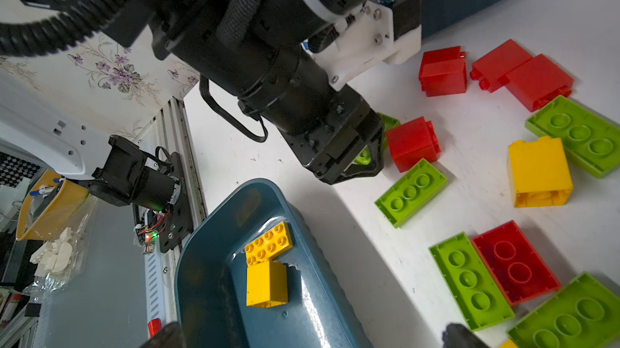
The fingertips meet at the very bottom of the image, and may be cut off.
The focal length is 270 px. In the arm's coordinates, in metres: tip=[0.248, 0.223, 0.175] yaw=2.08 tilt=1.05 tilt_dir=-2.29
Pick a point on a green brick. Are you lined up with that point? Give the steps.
Green brick: at (485, 308)
Where the gripper would land if it went straight down: (412, 335)
Error right in the image ≈ 0.057 m
Error up in the image ≈ 0.016 m
Image right, in the arm's axes = (cos(yaw), sin(yaw)) = (cos(2.08), sin(2.08)) = (-0.487, 0.873)
Image up, in the arm's axes = (-sin(yaw), cos(yaw)) = (-0.873, -0.487)
Move = error right · image right + error up · image up = 0.057 · (-0.487, 0.873) + 0.016 · (-0.873, -0.487) = (-0.042, 0.042) m
Goal = tip + move = (0.248, 0.223) + (-0.042, 0.042) = (0.206, 0.265) m
Length of the move = √((-0.042)² + 0.042²) = 0.059 m
Lined up (within 0.02 m)? 0.059 ≥ 0.02, so no
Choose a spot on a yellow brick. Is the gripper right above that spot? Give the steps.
Yellow brick: at (272, 243)
Where the gripper would land if it went straight down: (412, 335)
Error right in the image ≈ -0.144 m
Error up in the image ≈ 0.093 m
Image right, in the arm's axes = (cos(yaw), sin(yaw)) = (cos(2.08), sin(2.08)) = (-0.487, 0.873)
Image up, in the arm's axes = (-sin(yaw), cos(yaw)) = (-0.873, -0.487)
Move = error right · image right + error up · image up = -0.144 · (-0.487, 0.873) + 0.093 · (-0.873, -0.487) = (-0.011, -0.171) m
Goal = tip + move = (0.248, 0.223) + (-0.011, -0.171) = (0.237, 0.052) m
Length of the move = √((-0.011)² + (-0.171)²) = 0.171 m
Lined up (within 0.02 m)? 0.171 ≥ 0.02, so no
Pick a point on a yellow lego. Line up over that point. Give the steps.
Yellow lego: at (537, 164)
Where the gripper would land if it went straight down: (412, 335)
Error right in the image ≈ 0.116 m
Error up in the image ≈ 0.103 m
Image right, in the arm's axes = (cos(yaw), sin(yaw)) = (cos(2.08), sin(2.08)) = (-0.487, 0.873)
Image up, in the arm's axes = (-sin(yaw), cos(yaw)) = (-0.873, -0.487)
Move = error right · image right + error up · image up = 0.116 · (-0.487, 0.873) + 0.103 · (-0.873, -0.487) = (-0.146, 0.051) m
Goal = tip + move = (0.248, 0.223) + (-0.146, 0.051) = (0.102, 0.274) m
Length of the move = √((-0.146)² + 0.051²) = 0.155 m
Lined up to begin with (within 0.02 m)? 0.155 ≥ 0.02, so no
